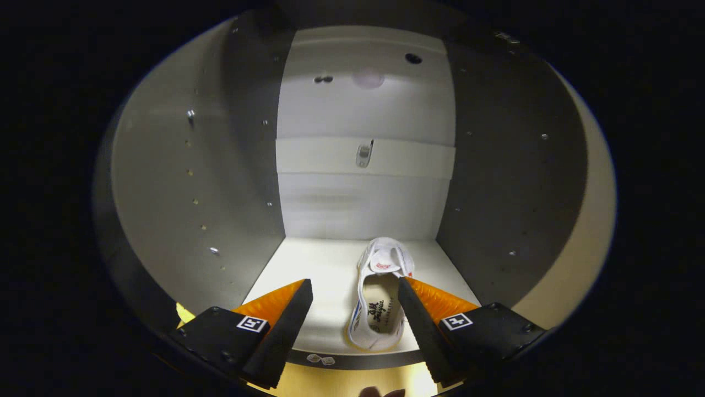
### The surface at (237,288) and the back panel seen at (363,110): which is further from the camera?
back panel seen at (363,110)

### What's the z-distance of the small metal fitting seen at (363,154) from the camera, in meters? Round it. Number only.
0.31

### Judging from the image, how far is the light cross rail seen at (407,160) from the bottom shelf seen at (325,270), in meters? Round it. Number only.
0.26

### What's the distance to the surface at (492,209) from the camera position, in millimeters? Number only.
200

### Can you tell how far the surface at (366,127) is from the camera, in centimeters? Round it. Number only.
29

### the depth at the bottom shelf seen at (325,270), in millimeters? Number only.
278

